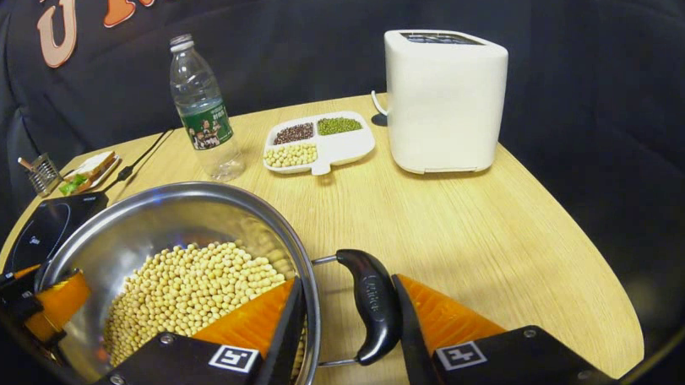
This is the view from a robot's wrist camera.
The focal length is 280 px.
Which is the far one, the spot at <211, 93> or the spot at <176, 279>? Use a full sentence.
Comparing the spot at <176, 279> and the spot at <211, 93>, the more distant object is the spot at <211, 93>.
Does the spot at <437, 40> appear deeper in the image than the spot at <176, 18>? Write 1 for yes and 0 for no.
0
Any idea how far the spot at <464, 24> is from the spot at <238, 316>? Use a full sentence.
Going straight from the spot at <464, 24> to the spot at <238, 316> covers 71.5 cm.
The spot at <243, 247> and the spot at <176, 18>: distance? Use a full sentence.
The distance separating the spot at <243, 247> and the spot at <176, 18> is roughly 61.4 cm.
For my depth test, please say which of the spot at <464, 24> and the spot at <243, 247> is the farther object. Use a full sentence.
Of the spot at <464, 24> and the spot at <243, 247>, the one farther from the camera is the spot at <464, 24>.
